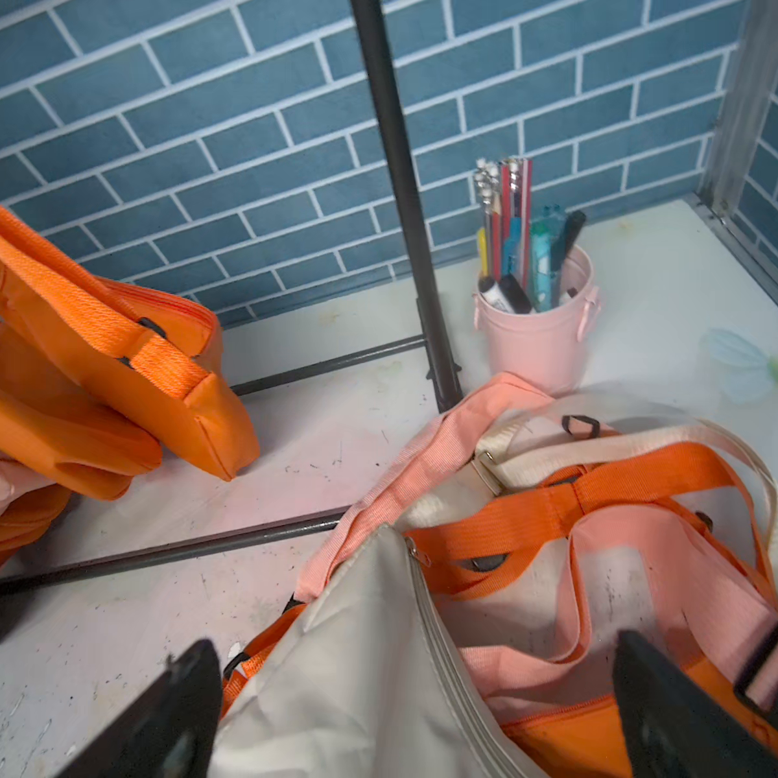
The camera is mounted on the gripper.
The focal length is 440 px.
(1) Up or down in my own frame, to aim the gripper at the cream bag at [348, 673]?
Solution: down
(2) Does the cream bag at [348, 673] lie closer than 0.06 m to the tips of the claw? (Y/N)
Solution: N
